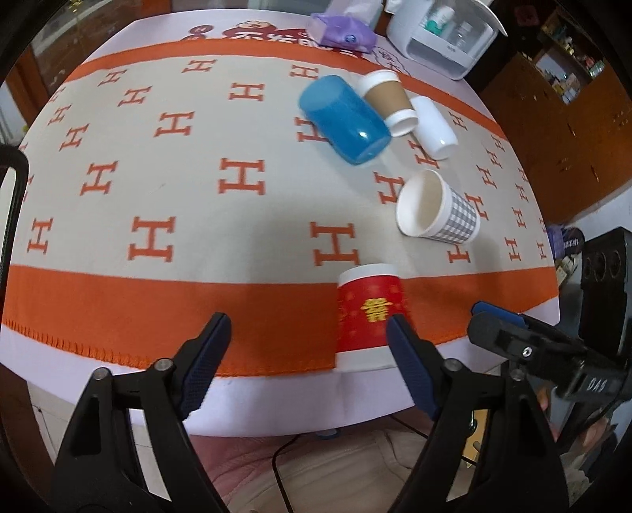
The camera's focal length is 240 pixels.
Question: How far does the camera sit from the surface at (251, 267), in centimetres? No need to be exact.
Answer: around 21 cm

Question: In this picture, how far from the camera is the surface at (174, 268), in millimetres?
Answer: around 190 mm

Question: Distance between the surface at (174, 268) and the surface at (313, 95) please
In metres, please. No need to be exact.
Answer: around 0.24 m

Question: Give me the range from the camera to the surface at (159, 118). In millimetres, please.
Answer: around 233 mm

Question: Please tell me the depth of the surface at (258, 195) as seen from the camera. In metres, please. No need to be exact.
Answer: around 0.23 m

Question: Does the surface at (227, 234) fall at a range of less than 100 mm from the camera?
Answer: no

